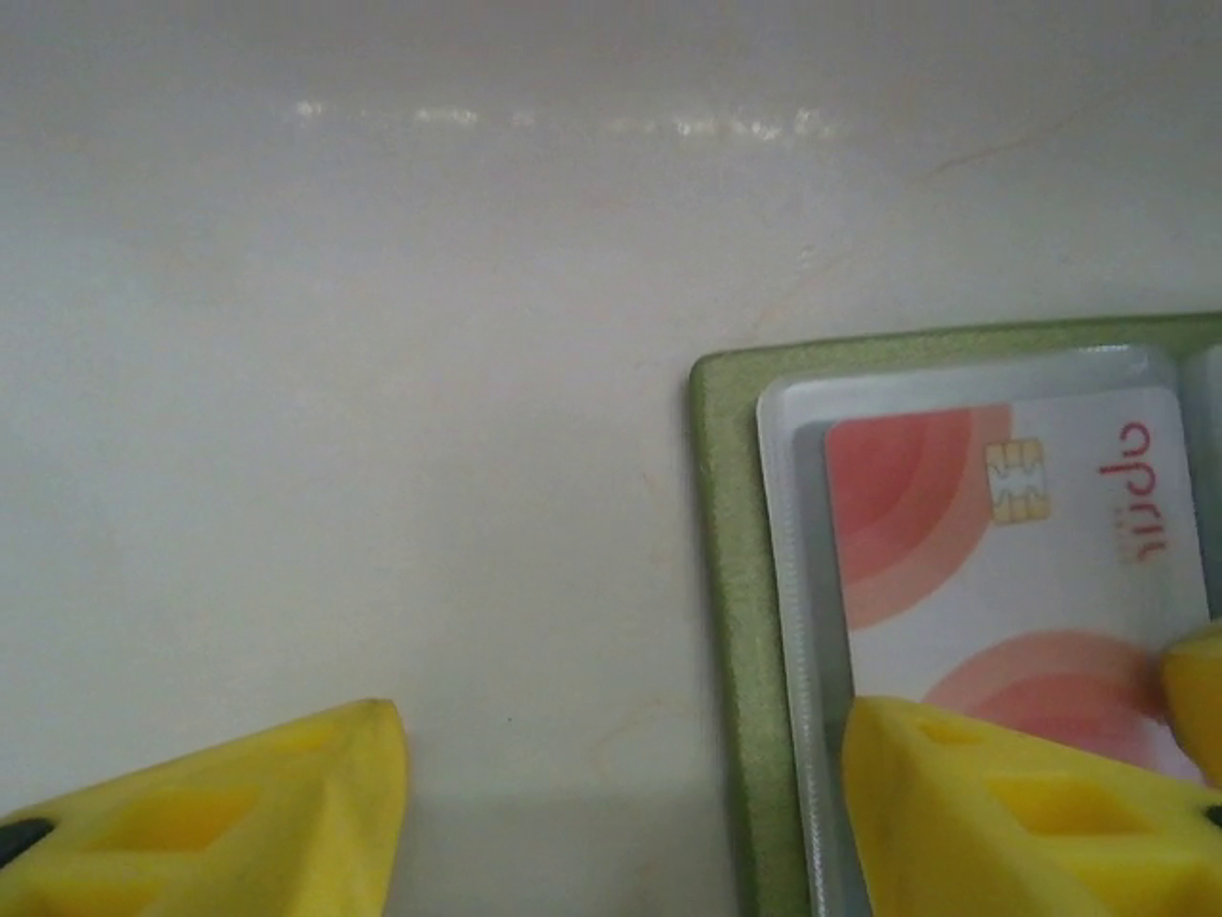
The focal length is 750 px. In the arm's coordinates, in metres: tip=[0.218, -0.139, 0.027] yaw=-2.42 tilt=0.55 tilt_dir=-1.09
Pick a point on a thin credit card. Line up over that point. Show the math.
Thin credit card: at (1020, 553)
Spot straight below the gripper: (612, 713)
Offset right in the image ~ 0.054 m
Offset up in the image ~ 0.022 m
Image right, in the arm's axes = (cos(yaw), sin(yaw)) = (cos(-2.42), sin(-2.42)) = (-0.751, -0.661)
Image up, in the arm's axes = (-sin(yaw), cos(yaw)) = (0.661, -0.751)
Move = offset right * image right + offset up * image up = 0.054 * (-0.751, -0.661) + 0.022 * (0.661, -0.751) = (-0.026, -0.052) m
New position = tip + move = (0.218, -0.139) + (-0.026, -0.052) = (0.192, -0.191) m
Length of the move = sqrt((-0.026)**2 + (-0.052)**2) = 0.058 m
Already lined up (within 0.02 m)? 0.058 >= 0.02, so no
